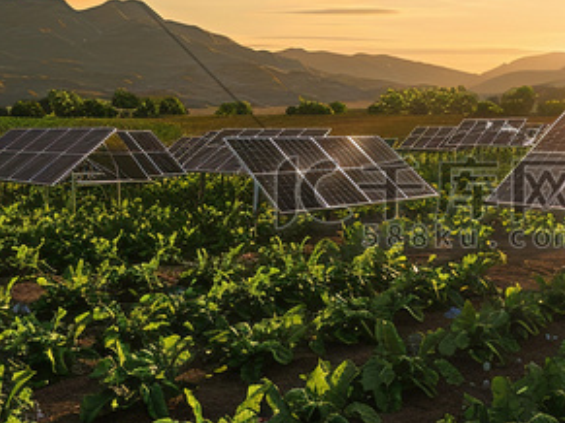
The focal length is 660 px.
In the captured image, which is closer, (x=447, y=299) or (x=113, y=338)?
(x=113, y=338)

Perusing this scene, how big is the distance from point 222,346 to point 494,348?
391 centimetres

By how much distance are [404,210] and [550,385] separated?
18.8 metres

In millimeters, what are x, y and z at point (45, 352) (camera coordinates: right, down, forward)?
(-2955, 1827, 9522)

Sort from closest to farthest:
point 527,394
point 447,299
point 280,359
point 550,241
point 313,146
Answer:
point 527,394 → point 280,359 → point 447,299 → point 550,241 → point 313,146

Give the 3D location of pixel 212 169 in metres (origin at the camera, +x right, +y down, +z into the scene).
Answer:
(-2.75, -1.80, 29.70)

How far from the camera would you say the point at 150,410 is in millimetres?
7867

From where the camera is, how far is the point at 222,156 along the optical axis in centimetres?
3199

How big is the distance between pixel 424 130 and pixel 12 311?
5029 cm

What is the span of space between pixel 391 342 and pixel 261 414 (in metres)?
1.82

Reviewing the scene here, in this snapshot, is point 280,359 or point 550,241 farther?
point 550,241

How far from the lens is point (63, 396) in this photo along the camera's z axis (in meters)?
9.26

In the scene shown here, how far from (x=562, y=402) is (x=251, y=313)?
6000 millimetres

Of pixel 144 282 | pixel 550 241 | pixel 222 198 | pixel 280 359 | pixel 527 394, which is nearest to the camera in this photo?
pixel 527 394

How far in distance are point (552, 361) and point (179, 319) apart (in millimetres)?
6312

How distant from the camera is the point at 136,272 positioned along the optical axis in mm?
13323

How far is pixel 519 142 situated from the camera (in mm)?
50594

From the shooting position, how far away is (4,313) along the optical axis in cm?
1176

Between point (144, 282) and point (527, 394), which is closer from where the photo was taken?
point (527, 394)

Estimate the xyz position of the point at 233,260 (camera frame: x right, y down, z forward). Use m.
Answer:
(-0.89, 1.02, 14.30)

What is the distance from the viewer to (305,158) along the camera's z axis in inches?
869

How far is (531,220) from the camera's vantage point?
19630mm

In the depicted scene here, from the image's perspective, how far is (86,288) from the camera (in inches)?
491
